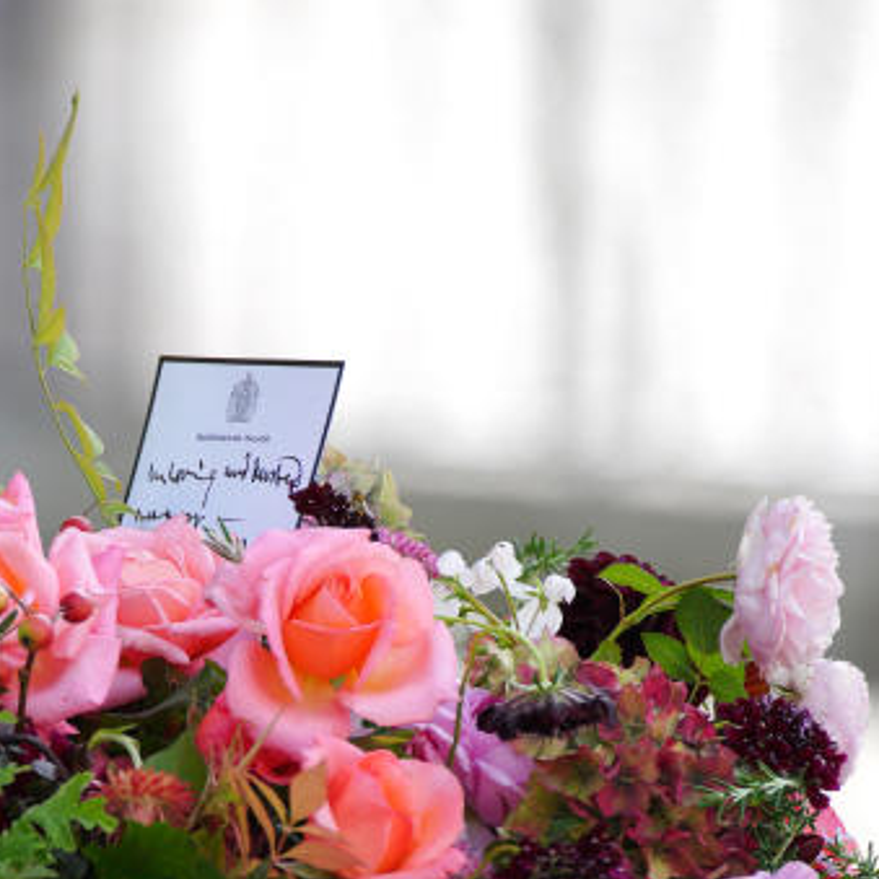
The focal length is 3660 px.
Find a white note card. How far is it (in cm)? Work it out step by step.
Position in the image: (232, 442)
Edges: (125, 499), (340, 379)
Size in the image = √((340 - 125)² + (499 - 379)²) = 246 px
Real size ≈ 9.2 cm
Depth = focal length · real size / size in the image = 3660 · 9.2 / 246 = 136.9 cm
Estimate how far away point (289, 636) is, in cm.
118.4
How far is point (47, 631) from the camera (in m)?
1.19
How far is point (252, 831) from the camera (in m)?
1.21
